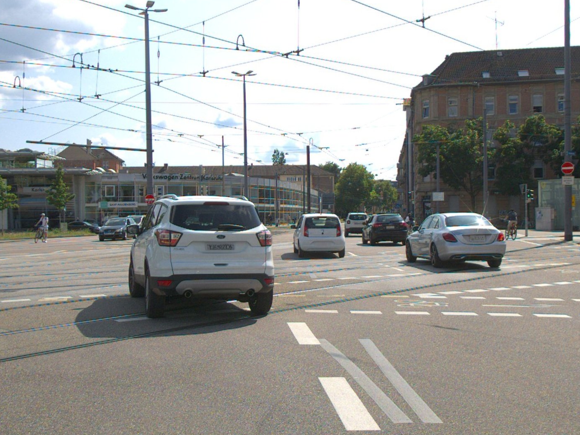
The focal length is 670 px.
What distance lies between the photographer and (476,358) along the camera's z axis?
23.6ft

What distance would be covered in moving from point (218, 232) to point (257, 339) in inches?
57.0

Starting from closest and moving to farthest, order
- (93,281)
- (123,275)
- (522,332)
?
(522,332) < (93,281) < (123,275)

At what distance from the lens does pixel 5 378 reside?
592cm

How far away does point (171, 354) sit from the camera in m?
7.14

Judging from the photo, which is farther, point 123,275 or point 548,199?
point 548,199

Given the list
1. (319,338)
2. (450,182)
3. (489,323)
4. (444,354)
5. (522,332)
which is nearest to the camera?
(444,354)

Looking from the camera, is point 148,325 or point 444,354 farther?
point 148,325

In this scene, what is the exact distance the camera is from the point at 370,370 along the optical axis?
6545 millimetres

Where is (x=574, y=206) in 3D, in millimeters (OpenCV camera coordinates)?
(23462, -862, 56577)

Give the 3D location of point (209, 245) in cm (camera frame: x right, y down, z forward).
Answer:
(-104, 34, 865)

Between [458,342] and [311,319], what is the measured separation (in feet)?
7.29

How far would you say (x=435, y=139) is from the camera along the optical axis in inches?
2724

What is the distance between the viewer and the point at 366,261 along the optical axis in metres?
20.8

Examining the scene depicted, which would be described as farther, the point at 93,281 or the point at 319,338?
the point at 93,281

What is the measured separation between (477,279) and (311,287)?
13.0 feet

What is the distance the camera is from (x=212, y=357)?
692cm

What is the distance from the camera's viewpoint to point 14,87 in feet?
68.3

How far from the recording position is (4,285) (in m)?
14.5

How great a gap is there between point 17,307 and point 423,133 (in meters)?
61.3

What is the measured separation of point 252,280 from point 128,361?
2.39 meters

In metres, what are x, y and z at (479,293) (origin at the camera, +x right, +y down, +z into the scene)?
(3.49, 1.34, 12.59)

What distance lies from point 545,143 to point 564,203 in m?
21.4
